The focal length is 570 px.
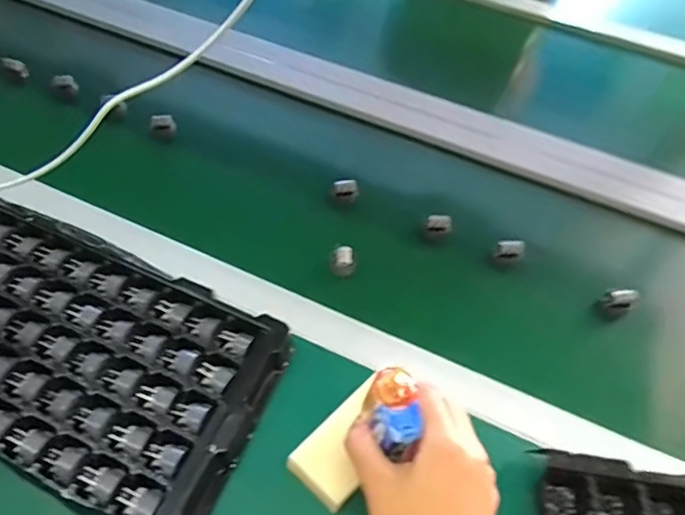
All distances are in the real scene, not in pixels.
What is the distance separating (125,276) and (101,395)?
0.378 ft

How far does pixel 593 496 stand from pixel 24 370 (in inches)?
18.07

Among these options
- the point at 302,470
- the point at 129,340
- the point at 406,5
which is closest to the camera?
the point at 302,470

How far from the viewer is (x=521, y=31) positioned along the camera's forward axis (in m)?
1.119

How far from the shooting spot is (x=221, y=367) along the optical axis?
46.9 centimetres

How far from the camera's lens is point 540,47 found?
3.718 ft

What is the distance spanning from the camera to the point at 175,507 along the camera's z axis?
38.5 centimetres

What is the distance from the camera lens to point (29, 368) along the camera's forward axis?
0.440m

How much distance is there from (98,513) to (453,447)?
252 millimetres

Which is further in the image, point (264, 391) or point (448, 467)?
point (264, 391)

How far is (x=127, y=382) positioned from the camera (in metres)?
0.444

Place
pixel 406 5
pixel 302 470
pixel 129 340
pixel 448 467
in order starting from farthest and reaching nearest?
pixel 406 5, pixel 129 340, pixel 302 470, pixel 448 467

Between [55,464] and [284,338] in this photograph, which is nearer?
[55,464]

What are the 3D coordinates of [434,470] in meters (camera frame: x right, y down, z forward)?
(0.057, 0.135, 0.364)

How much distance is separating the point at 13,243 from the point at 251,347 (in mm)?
249

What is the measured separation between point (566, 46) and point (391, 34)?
328mm

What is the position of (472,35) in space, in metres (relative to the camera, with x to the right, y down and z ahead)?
(0.246, -0.429, 1.159)

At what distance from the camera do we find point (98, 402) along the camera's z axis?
1.411 ft

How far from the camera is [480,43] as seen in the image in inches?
45.90

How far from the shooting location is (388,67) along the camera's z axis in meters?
1.263

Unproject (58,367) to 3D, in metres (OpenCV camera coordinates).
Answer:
(-0.232, 0.090, 0.442)

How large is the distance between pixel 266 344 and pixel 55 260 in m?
0.215
